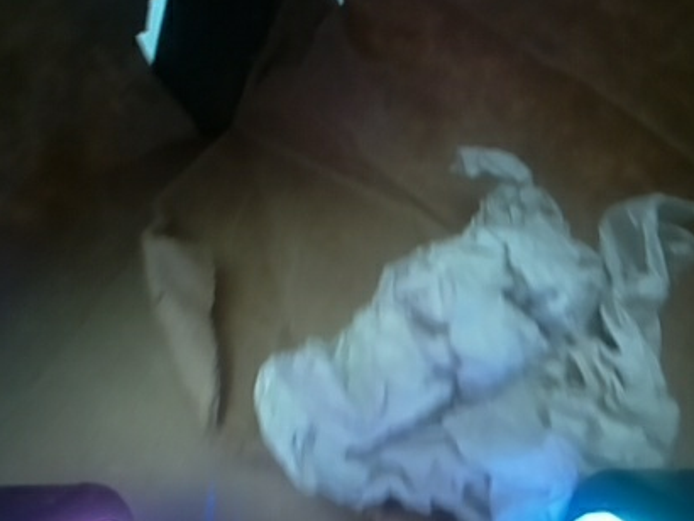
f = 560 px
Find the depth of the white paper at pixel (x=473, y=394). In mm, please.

~64 mm

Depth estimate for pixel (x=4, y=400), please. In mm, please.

~84 mm

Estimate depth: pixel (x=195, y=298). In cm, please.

~9.0 cm

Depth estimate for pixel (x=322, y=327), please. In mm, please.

~94 mm

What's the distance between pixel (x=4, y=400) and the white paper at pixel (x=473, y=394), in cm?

~7.2 cm

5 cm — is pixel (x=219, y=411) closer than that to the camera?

no

